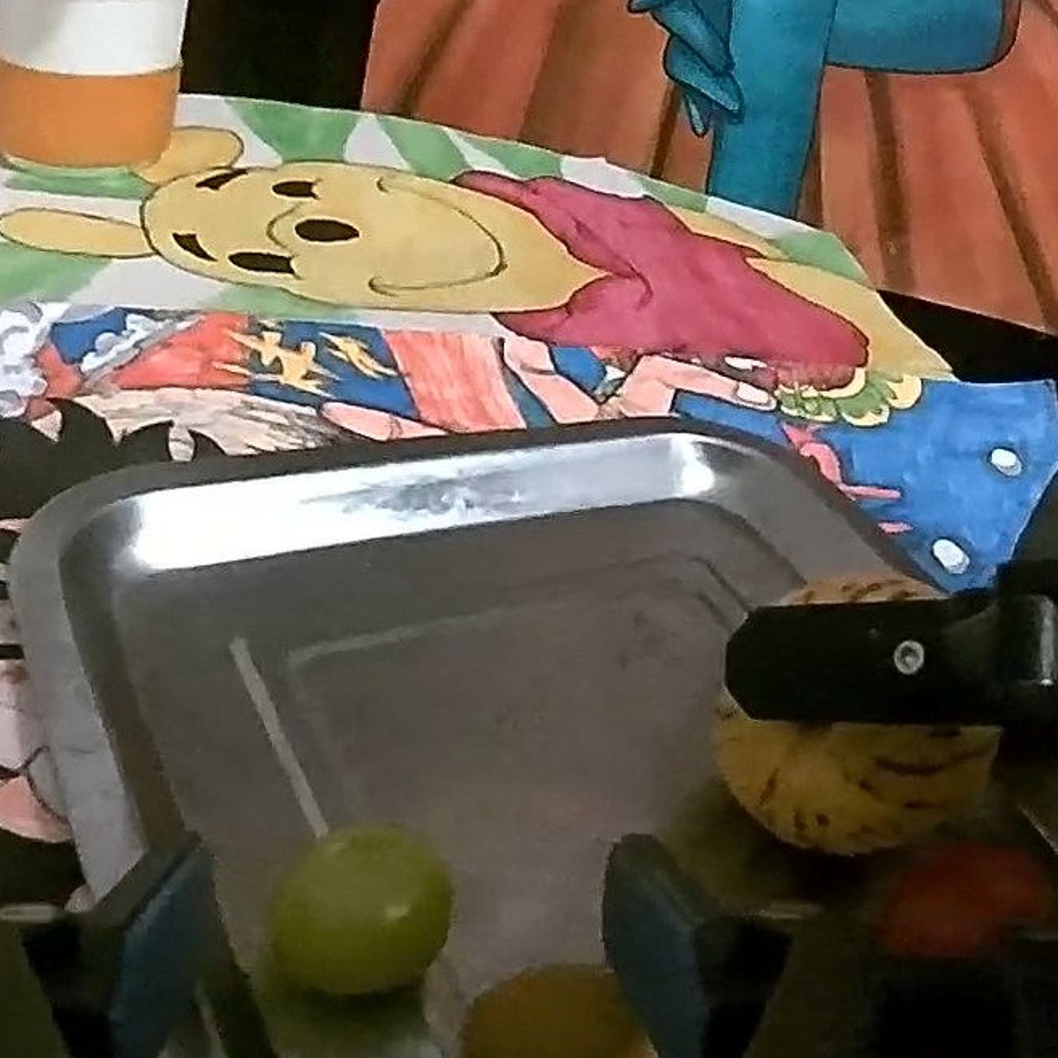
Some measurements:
Tell me the width of the green grape in the real world.
Answer: Around 2.6cm
How far is the green grape from me, looking through this camera?
Answer: Around 17.0cm
